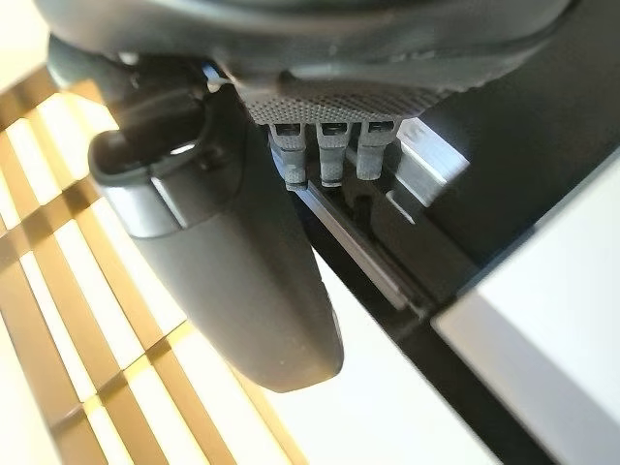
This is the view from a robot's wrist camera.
### What's the z-distance of the point at (489, 370) from the camera?
Looks like 127 mm.

### The point at (598, 110) and the point at (600, 418): which of them is farther from the lens?
The point at (600, 418) is the farther one.

### Find the distance between the point at (236, 333) and the camera.
About 71 mm.

### closer to camera: the point at (254, 76) or the point at (201, 331)?
Closer: the point at (254, 76)

### Depth of the point at (441, 393) from the viewer?
Approximately 136 mm.

### How far from the point at (600, 418) is the point at (254, 76)?
~223 mm

### How much is the distance from the point at (201, 331) to the point at (489, 370)?
My estimate is 122 mm.

